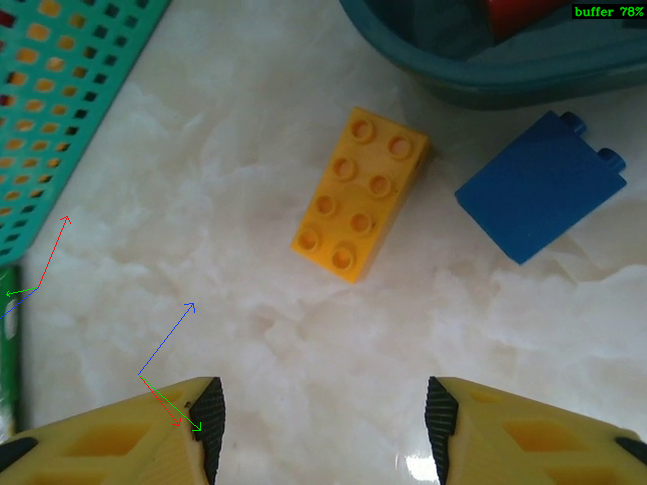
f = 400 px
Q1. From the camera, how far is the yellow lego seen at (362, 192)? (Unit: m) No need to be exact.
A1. 0.16 m.

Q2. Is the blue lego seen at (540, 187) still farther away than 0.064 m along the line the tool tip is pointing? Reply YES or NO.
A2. NO.

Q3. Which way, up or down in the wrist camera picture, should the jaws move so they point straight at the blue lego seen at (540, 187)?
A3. Up.

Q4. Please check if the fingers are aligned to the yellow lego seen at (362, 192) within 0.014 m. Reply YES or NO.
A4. NO.

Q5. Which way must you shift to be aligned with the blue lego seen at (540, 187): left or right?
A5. Right.

